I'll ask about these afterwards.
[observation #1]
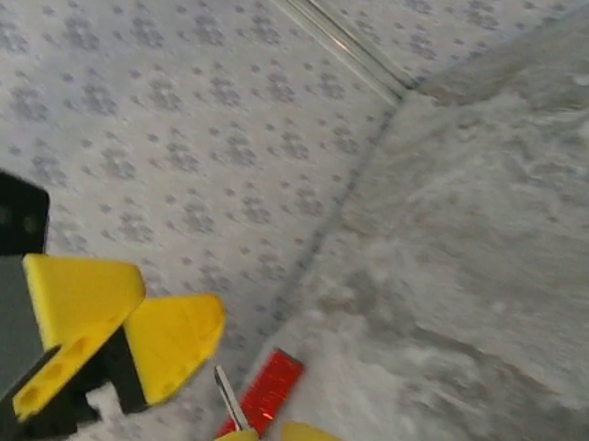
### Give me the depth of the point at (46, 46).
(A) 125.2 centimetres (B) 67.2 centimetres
B

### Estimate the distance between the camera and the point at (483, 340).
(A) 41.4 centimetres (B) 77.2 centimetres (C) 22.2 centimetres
A

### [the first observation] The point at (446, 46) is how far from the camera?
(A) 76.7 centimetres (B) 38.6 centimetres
A

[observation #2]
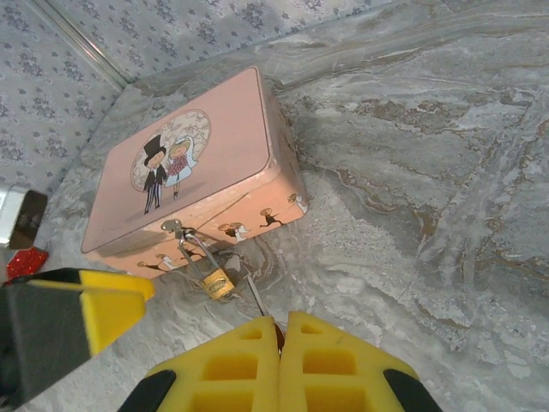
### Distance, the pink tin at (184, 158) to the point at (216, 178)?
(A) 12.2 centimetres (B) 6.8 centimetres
B

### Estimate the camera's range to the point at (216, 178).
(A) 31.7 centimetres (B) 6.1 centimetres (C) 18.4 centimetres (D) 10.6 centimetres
A

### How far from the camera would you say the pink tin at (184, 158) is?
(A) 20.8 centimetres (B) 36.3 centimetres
B

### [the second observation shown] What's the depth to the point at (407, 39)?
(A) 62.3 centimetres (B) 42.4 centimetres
B

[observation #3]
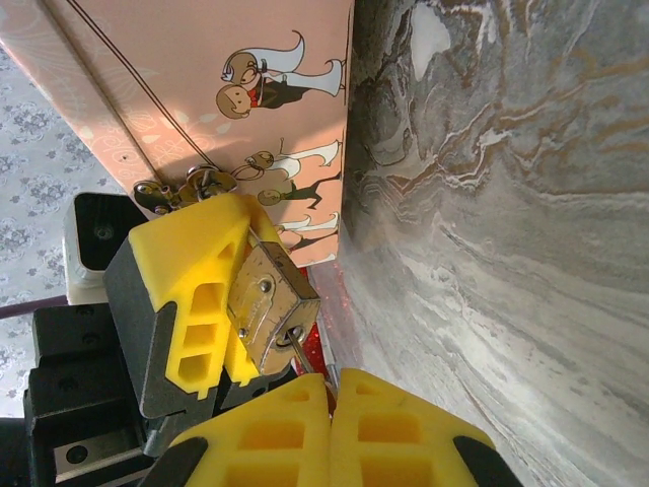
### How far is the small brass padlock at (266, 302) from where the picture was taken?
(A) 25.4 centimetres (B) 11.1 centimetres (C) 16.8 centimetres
B

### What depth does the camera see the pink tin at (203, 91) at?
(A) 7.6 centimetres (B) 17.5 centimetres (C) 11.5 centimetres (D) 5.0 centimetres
C

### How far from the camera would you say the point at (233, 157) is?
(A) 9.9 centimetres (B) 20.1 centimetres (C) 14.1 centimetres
C

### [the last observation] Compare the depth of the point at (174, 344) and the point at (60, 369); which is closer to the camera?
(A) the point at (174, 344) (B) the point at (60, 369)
A

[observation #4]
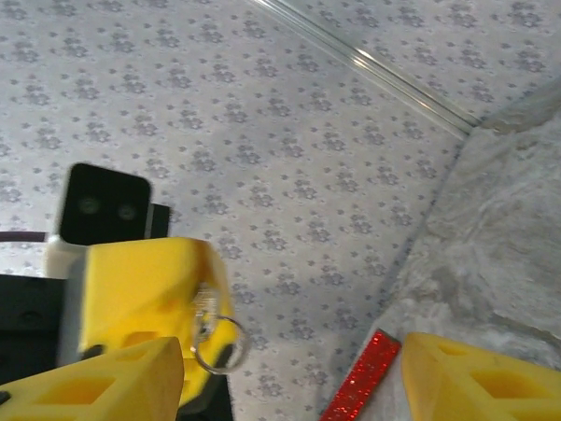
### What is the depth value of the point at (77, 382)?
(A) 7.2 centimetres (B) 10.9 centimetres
A

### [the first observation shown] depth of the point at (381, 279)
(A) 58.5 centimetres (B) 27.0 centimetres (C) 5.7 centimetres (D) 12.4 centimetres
A

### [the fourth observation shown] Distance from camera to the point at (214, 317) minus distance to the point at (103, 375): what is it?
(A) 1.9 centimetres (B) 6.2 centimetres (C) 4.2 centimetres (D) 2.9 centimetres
C

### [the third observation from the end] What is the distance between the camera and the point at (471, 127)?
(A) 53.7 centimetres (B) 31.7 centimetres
B

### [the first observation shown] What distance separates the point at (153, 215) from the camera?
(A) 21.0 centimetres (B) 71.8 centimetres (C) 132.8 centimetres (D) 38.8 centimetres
B

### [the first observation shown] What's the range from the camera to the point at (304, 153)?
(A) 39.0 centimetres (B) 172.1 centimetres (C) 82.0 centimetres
C

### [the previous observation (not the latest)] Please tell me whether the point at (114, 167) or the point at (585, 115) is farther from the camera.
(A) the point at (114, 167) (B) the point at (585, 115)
A

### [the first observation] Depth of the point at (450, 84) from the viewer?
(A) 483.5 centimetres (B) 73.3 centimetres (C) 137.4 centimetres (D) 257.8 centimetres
B

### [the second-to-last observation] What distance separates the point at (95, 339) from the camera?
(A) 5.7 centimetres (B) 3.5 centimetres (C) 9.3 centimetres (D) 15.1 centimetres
D

